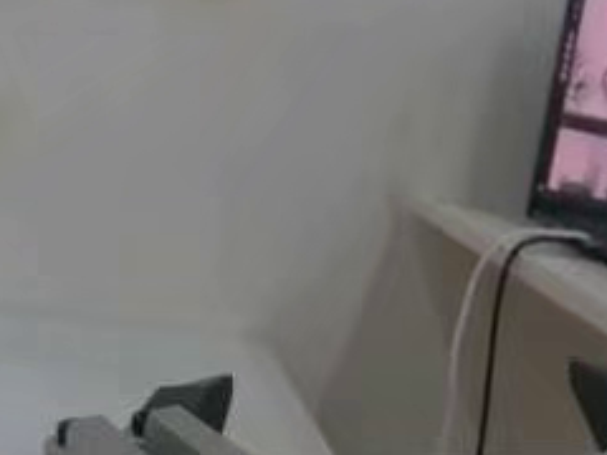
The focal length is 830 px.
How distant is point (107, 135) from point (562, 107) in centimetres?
39.7

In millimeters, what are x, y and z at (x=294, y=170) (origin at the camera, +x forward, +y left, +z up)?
(742, 6, 52)

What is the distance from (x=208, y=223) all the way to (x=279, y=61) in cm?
15.3

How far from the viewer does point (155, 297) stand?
0.727 meters

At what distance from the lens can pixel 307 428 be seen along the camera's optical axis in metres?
0.617

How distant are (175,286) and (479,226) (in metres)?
0.265

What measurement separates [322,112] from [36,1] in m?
0.251

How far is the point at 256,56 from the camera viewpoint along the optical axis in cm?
70.7

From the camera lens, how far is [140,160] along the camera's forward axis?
69.7 cm

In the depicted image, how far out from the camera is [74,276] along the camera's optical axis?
27.59 inches

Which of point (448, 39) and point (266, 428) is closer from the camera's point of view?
point (266, 428)

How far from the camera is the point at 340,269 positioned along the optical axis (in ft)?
2.556

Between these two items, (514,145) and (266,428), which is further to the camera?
(514,145)

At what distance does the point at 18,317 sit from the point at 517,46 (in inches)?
19.99

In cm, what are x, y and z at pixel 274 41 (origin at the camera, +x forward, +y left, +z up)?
(70.9, 2.4, 16.0)

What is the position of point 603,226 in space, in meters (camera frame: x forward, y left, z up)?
(0.741, -0.276, 0.001)

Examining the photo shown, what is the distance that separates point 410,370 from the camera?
82.9 centimetres

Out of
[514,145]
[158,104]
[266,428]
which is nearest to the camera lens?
[266,428]

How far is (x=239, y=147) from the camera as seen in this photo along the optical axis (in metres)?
0.721

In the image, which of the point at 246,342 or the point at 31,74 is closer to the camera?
the point at 31,74

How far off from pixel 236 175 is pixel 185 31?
13.0 centimetres

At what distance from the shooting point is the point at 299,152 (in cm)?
73.9

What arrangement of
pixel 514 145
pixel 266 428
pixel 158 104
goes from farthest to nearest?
pixel 514 145 → pixel 158 104 → pixel 266 428
